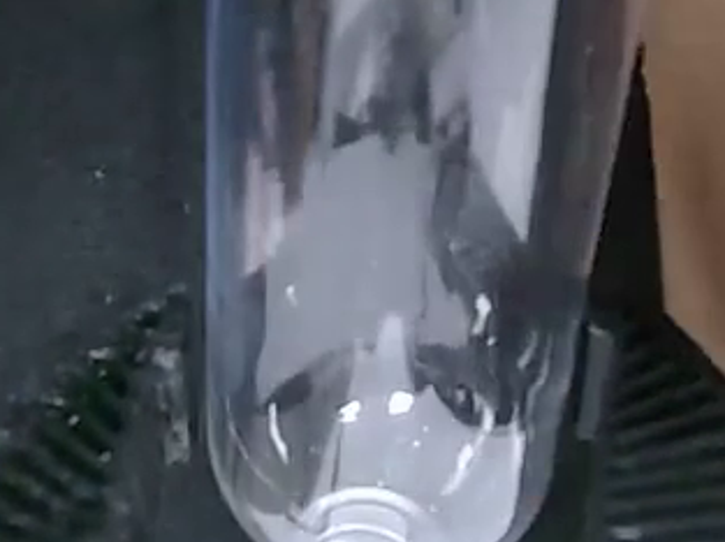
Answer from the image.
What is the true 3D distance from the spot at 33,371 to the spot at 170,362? approximately 4.2 centimetres
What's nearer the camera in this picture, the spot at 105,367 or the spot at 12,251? the spot at 105,367
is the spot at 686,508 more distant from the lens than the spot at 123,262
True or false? false
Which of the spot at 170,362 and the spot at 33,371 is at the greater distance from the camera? the spot at 33,371
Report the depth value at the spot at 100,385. approximately 11.1 centimetres
